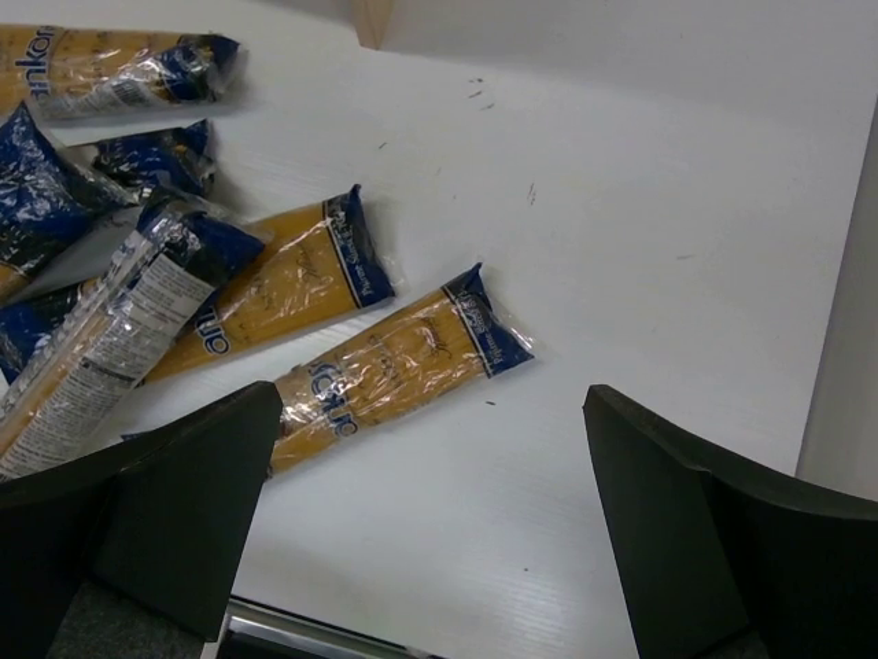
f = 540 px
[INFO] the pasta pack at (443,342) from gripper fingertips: 20.3 centimeters
